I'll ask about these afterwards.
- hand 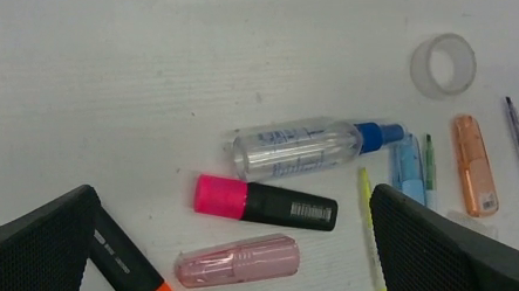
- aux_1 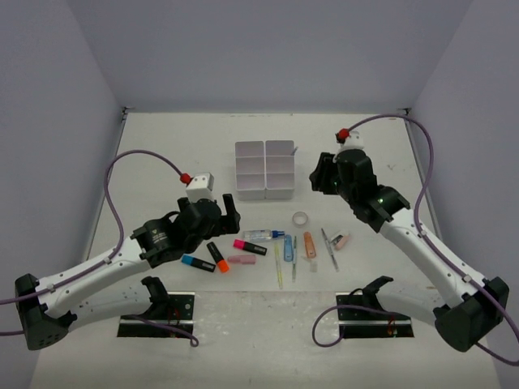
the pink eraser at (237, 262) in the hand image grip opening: 0.027 m
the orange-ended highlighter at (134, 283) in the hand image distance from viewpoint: 0.286 m
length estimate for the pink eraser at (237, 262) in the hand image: 0.086 m
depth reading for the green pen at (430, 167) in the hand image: 0.368 m
